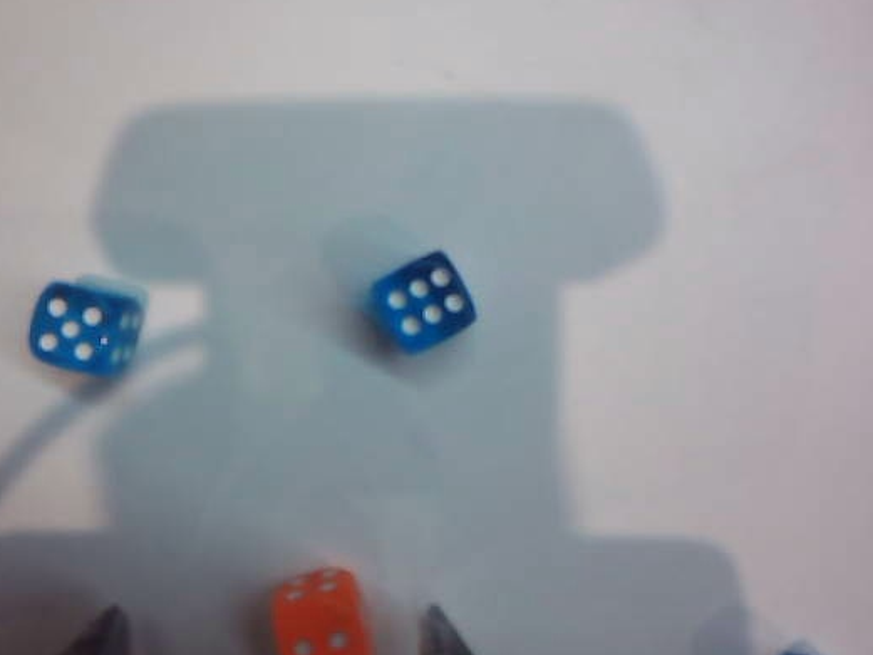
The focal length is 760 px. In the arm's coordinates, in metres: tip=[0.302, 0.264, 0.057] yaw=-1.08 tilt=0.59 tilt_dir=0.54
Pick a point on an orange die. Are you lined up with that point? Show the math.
Orange die: at (320, 620)
Going straight down, the gripper lands at: (288, 571)
Error right in the image: about 0.006 m
Error up in the image: about -0.004 m
Image right, in the arm's axes = (cos(yaw), sin(yaw)) = (cos(-1.08), sin(-1.08)) = (0.471, -0.882)
Image up, in the arm's axes = (-sin(yaw), cos(yaw)) = (0.882, 0.471)
Move = error right * image right + error up * image up = 0.006 * (0.471, -0.882) + (-0.004) * (0.882, 0.471) = (-0.001, -0.007) m
Goal = tip + move = (0.302, 0.264) + (-0.001, -0.007) = (0.301, 0.257) m
Distance to move = sqrt((-0.001)^2 + (-0.007)^2) = 0.007 m
Lined up (within 0.02 m)? 0.007 < 0.02, so yes
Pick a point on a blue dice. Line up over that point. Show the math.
Blue dice: at (421, 302)
Going straight down, the gripper lands at: (288, 571)
Error right in the image: about 0.019 m
Error up in the image: about 0.039 m
Image right, in the arm's axes = (cos(yaw), sin(yaw)) = (cos(-1.08), sin(-1.08)) = (0.471, -0.882)
Image up, in the arm's axes = (-sin(yaw), cos(yaw)) = (0.882, 0.471)
Move = error right * image right + error up * image up = 0.019 * (0.471, -0.882) + 0.039 * (0.882, 0.471) = (0.043, 0.002) m
Goal = tip + move = (0.302, 0.264) + (0.043, 0.002) = (0.345, 0.266) m
Distance to move = sqrt(0.043^2 + 0.002^2) = 0.043 m
Already lined up (within 0.02 m)? 0.043 >= 0.02, so no
